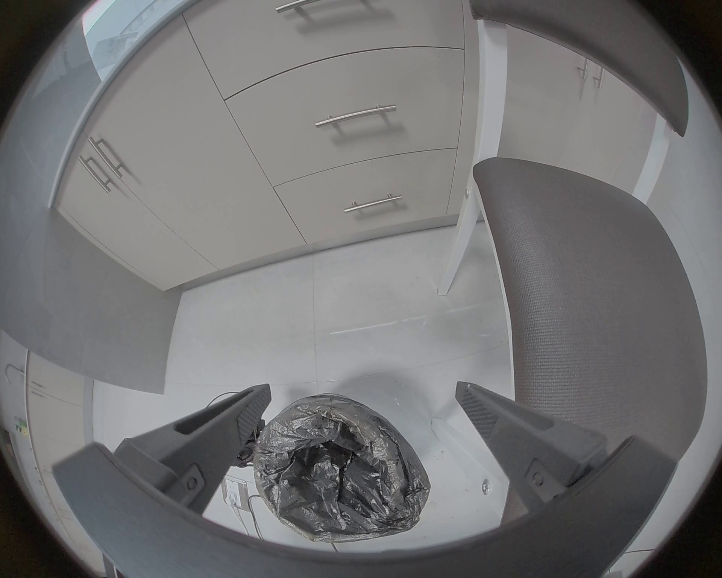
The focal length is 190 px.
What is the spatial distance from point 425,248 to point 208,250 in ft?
2.445

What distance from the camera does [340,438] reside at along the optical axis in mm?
247

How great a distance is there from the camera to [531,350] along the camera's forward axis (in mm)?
92

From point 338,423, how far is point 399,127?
21.47 inches

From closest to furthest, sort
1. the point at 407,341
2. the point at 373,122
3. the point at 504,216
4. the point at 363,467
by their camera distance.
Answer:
the point at 504,216
the point at 363,467
the point at 373,122
the point at 407,341

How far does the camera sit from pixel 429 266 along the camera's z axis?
0.618 metres

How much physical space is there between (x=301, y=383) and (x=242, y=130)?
25.10 inches

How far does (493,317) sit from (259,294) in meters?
0.805

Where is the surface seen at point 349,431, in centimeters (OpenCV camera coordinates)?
(-1.6, 20.9, 24.9)

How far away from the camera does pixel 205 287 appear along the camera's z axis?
2.558ft

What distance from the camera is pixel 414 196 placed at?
492 mm

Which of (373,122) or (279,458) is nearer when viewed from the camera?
(279,458)

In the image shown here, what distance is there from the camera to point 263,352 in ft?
1.918

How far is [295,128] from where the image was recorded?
0.304 meters

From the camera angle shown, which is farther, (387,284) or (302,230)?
(387,284)

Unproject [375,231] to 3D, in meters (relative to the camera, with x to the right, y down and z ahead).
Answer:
(0.054, -0.204, 0.667)

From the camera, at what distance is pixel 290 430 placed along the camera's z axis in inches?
9.42

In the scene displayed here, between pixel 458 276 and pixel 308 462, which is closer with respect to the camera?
pixel 308 462

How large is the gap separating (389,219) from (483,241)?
14.33 inches

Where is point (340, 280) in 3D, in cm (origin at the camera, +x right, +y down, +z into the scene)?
(-6.9, -3.2, 65.7)

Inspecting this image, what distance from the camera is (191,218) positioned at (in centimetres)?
42.5

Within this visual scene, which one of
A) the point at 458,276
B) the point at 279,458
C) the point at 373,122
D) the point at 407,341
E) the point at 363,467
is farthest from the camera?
the point at 458,276

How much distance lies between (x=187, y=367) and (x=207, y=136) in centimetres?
81.8
